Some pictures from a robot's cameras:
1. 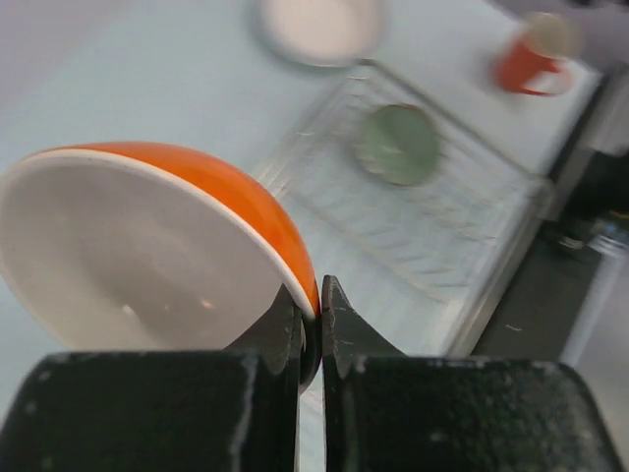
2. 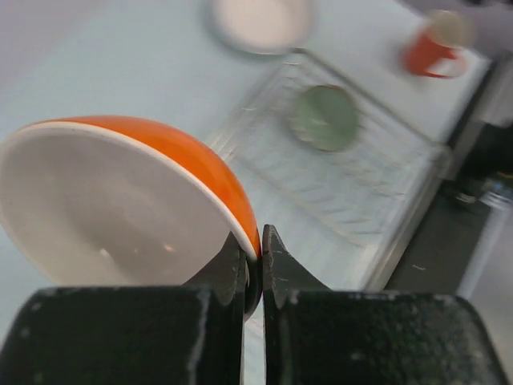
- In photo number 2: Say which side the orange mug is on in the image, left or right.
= right
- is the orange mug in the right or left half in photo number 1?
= right
